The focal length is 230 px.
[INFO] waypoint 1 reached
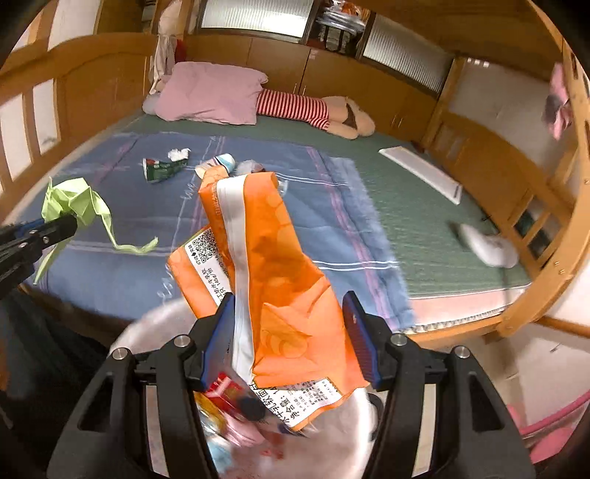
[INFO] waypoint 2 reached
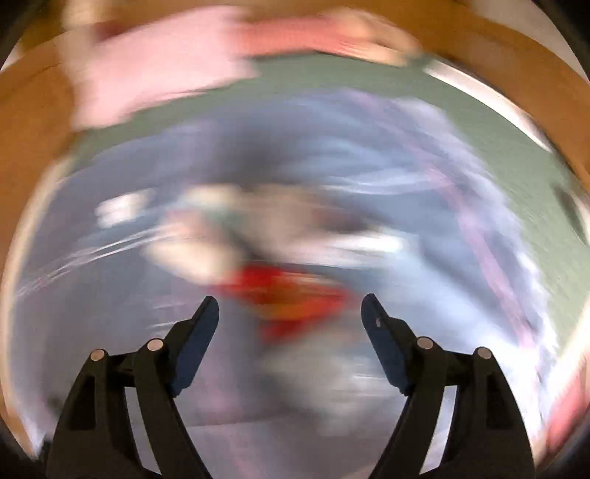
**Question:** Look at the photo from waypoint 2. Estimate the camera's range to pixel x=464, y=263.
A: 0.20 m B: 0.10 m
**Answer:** A

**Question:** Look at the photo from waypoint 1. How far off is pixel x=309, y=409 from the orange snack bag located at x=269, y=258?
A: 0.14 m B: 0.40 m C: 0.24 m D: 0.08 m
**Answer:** D

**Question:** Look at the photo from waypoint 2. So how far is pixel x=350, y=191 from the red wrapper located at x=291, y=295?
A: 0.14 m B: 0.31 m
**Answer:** A

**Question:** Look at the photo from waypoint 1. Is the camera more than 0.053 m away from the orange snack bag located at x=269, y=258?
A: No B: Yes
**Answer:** B

